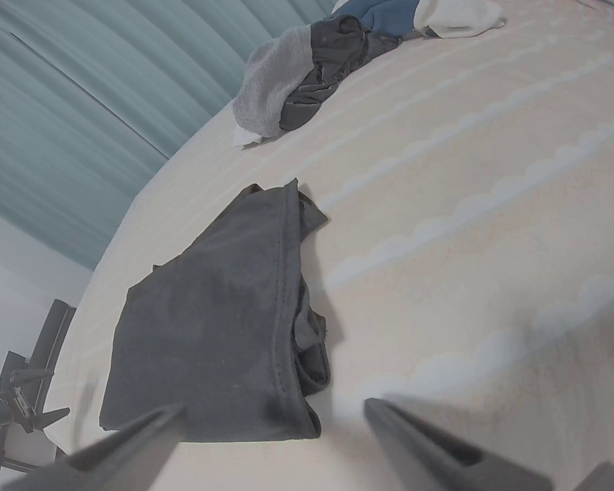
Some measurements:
real distance the spot at pixel (461, 125) to the spot at pixel (239, 355): 24 cm
the spot at pixel (95, 119) distance to camera: 111 cm
the spot at pixel (239, 355) range from camera: 14 cm
